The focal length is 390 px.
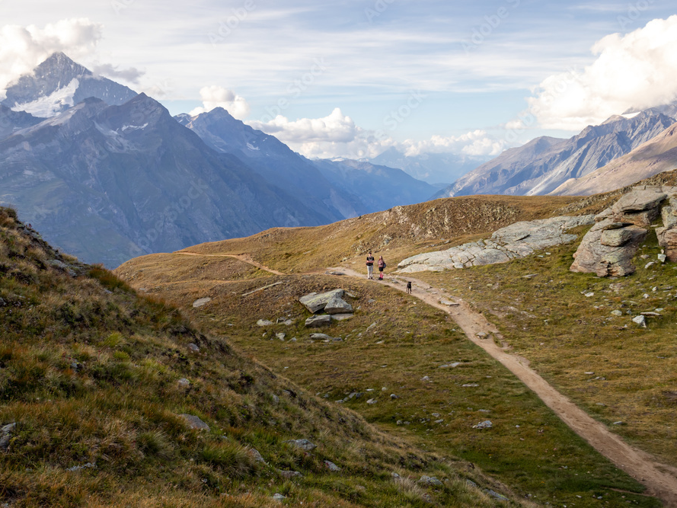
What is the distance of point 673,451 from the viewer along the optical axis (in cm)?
1654

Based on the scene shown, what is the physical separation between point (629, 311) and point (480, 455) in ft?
67.1

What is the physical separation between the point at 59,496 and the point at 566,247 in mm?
48938

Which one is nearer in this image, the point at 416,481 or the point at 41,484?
the point at 41,484

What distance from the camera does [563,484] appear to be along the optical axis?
15538 millimetres

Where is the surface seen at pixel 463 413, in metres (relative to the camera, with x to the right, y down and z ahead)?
(6.79, 8.69, 21.64)

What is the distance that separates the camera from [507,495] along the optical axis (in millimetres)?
14264

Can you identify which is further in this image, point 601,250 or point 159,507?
point 601,250

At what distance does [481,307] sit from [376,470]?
2742cm

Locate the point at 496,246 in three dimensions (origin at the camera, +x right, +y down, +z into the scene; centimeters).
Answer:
(2053, -96, 5171)

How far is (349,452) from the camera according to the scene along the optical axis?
13.2 m

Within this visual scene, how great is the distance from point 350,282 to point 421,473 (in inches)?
1291

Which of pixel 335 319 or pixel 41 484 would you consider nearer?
pixel 41 484

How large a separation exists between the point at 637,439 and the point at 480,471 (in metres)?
7.49

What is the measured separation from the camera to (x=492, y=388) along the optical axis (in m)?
23.8

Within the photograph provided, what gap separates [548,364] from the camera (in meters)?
26.5

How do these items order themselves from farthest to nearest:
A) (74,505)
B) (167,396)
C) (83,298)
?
(83,298) → (167,396) → (74,505)

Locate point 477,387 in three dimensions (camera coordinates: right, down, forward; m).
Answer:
(8.44, 8.15, 24.26)

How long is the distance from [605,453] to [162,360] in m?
18.4

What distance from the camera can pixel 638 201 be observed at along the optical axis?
40.6 metres

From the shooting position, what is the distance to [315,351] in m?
33.6

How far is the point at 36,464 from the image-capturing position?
669cm

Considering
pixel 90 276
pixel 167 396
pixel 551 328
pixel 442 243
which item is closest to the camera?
pixel 167 396
